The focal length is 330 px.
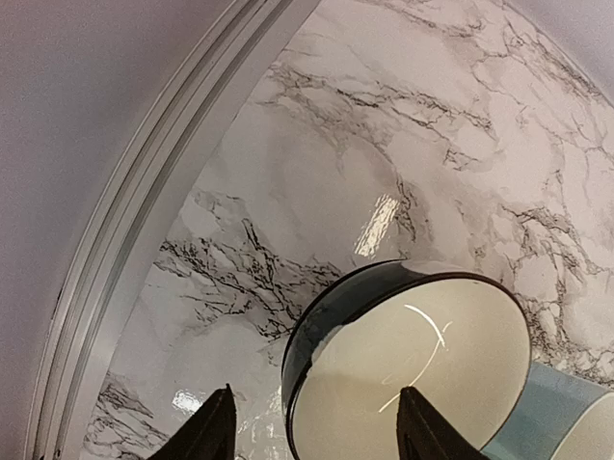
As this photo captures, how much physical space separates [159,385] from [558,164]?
36.9 centimetres

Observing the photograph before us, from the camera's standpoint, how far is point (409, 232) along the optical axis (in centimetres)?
21.0

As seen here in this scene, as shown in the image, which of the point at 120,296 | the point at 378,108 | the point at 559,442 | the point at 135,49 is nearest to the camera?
the point at 559,442

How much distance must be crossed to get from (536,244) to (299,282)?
195mm

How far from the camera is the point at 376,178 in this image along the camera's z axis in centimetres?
21.0

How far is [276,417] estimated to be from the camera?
19.6 cm

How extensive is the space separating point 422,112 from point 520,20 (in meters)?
0.187

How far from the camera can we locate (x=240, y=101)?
20.6cm

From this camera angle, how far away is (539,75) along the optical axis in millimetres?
232

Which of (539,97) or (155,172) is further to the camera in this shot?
(539,97)

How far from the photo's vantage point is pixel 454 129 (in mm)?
218

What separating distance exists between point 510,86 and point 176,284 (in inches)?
12.06

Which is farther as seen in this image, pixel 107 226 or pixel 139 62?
pixel 107 226

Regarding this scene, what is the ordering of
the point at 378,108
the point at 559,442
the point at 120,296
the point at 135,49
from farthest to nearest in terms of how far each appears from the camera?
the point at 378,108 → the point at 120,296 → the point at 135,49 → the point at 559,442

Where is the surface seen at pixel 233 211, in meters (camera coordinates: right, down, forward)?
(-0.046, -0.011, 0.200)

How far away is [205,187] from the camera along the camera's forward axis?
7.84 inches

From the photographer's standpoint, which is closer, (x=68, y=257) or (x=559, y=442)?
(x=559, y=442)

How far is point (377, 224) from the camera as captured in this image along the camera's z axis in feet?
0.684

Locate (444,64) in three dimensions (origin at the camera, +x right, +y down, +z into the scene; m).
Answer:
(0.109, -0.132, 0.220)

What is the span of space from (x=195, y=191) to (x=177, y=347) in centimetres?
10.2

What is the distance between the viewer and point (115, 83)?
17.0 cm

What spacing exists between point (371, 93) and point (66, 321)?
285mm

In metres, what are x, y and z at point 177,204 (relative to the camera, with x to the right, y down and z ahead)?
(-0.083, -0.016, 0.198)
